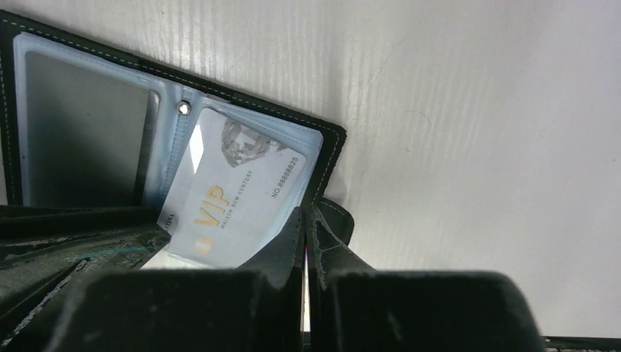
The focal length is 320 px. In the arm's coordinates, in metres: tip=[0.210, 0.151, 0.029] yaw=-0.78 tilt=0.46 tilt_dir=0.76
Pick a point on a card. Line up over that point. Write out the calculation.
Card: pixel (240, 169)
Where the gripper would land: (305, 194)
Gap right in the image ≈ -0.032 m
Gap up in the image ≈ 0.016 m
Image right, in the arm's axes = (cos(yaw), sin(yaw)) = (cos(-0.78), sin(-0.78)) = (0.711, -0.703)
Image up, in the arm's axes = (-sin(yaw), cos(yaw)) = (0.703, 0.711)
Move = gap right × image right + gap up × image up = -0.032 × (0.711, -0.703) + 0.016 × (0.703, 0.711) = (-0.012, 0.034) m
Goal = tip + move = (0.210, 0.151) + (-0.012, 0.034) = (0.198, 0.185) m
Distance to move = √((-0.012)² + 0.034²) = 0.036 m
Lined up before moving (within 0.02 m)? 0.036 ≥ 0.02, so no
